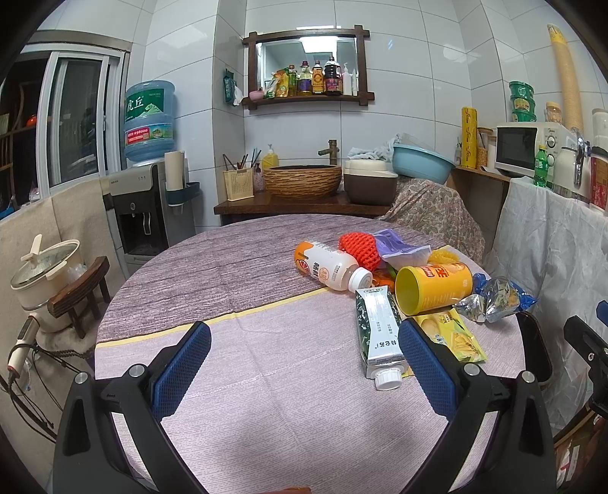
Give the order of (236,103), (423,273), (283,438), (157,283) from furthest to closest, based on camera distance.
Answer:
(236,103)
(157,283)
(423,273)
(283,438)

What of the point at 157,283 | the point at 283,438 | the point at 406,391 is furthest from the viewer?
the point at 157,283

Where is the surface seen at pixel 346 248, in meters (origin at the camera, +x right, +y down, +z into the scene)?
(0.068, -0.010, 0.373)

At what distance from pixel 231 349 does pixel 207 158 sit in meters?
1.00

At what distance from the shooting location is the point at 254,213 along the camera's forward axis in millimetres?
1053

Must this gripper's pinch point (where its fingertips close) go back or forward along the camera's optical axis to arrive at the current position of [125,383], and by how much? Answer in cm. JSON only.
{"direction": "back", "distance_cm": 7.8}

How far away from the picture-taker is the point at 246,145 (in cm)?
131.5

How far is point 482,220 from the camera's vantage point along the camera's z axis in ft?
3.53

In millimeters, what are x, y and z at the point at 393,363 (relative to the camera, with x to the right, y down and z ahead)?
(86, 105, 198)

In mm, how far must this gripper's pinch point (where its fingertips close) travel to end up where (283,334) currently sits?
173

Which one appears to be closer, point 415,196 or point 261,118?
point 415,196

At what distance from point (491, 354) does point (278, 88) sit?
1431 millimetres

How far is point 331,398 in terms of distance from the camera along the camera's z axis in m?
0.20

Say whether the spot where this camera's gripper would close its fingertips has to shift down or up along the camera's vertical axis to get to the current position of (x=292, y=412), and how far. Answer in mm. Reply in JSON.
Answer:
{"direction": "down", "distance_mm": 115}

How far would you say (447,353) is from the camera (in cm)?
7.3

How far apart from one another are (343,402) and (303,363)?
0.222 feet

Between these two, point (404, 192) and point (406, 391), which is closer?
point (406, 391)

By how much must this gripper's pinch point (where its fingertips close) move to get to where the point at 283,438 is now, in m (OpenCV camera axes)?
(-0.018, 0.127, 0.029)

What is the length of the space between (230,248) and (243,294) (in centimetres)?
20.1

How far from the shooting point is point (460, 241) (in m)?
0.92

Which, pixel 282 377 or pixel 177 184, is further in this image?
pixel 177 184

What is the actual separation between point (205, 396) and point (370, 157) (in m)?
0.99

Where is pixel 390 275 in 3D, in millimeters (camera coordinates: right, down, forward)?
(144, 35, 375)

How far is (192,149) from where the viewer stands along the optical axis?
0.97 metres

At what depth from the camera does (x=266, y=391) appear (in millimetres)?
207

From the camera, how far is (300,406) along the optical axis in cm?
19.3

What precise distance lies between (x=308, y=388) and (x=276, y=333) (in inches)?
3.69
